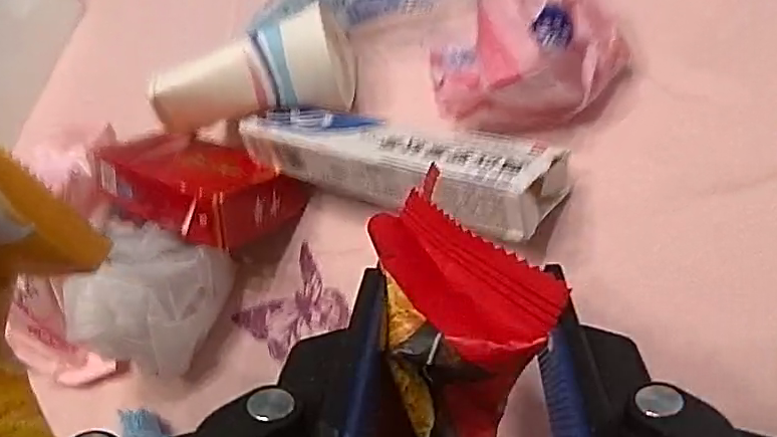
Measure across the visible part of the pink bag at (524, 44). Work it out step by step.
Physical size ≈ 6.5 cm
Opposite edges: (476, 7), (601, 104)
Size in the image = √((601 − 476)² + (104 − 7)²) = 158 px
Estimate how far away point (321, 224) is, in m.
0.271
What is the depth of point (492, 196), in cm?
21.1
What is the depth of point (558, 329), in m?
0.100
